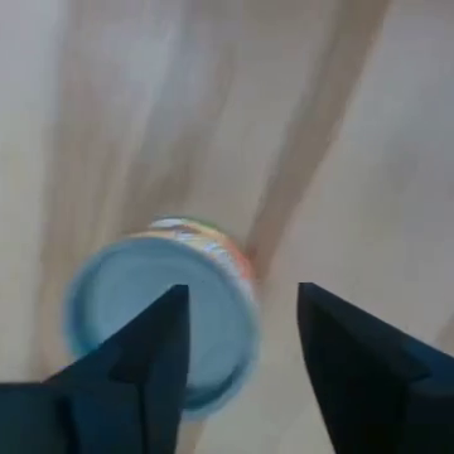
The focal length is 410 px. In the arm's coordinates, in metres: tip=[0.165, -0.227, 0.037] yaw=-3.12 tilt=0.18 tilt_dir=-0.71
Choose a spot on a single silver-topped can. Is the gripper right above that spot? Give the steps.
Single silver-topped can: at (121, 293)
Spot straight below the gripper: (250, 249)
Offset right in the picture ≈ -0.052 m
Offset up in the picture ≈ -0.021 m
Picture right, in the arm's axes = (cos(yaw), sin(yaw)) = (cos(-3.12), sin(-3.12)) = (-1.000, -0.022)
Picture up, in the arm's axes = (-sin(yaw), cos(yaw)) = (0.022, -1.000)
Move = offset right × picture right + offset up × picture up = -0.052 × (-1.000, -0.022) + (-0.021) × (0.022, -1.000) = (0.052, 0.022) m
Target = tip + move = (0.165, -0.227) + (0.052, 0.022) = (0.217, -0.205) m
Length of the move = √(0.052² + 0.022²) = 0.056 m
Lined up (within 0.02 m)? 0.056 ≥ 0.02, so no
